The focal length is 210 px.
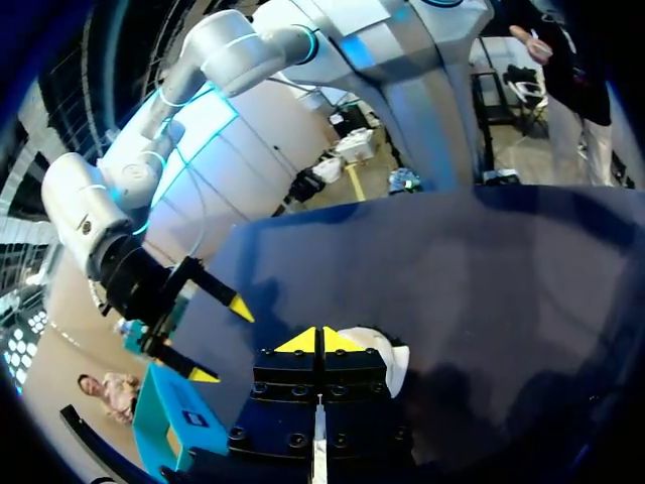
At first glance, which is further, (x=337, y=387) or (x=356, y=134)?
(x=356, y=134)

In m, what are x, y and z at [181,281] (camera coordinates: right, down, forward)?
(-0.158, 0.039, 0.203)

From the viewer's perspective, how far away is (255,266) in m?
0.635

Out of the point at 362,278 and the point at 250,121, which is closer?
the point at 362,278

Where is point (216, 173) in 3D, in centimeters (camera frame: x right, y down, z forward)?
(-106.5, -74.7, 190.1)

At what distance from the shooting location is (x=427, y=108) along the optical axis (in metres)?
0.465

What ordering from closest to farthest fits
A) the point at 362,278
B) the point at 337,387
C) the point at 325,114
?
1. the point at 337,387
2. the point at 362,278
3. the point at 325,114

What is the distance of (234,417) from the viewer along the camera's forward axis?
0.328 meters

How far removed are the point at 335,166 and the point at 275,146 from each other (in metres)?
0.735

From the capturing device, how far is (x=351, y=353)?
0.084 meters

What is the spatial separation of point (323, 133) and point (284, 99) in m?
0.743

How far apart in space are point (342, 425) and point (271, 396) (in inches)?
1.12

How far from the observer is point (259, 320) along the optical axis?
0.479 m

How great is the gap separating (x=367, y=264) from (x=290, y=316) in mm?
192

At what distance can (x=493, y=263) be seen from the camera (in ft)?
0.825

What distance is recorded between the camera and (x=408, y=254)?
14.24 inches

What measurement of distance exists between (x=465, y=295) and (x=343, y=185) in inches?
80.82

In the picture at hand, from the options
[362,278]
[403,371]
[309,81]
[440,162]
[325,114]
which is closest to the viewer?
[403,371]

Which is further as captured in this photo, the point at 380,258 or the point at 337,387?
the point at 380,258

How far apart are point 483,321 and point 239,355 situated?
502 millimetres

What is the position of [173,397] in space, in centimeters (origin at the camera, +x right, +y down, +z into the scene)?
(-34.8, 35.8, 31.8)

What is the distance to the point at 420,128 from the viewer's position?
54.2 cm

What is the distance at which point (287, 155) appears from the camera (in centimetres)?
240.4
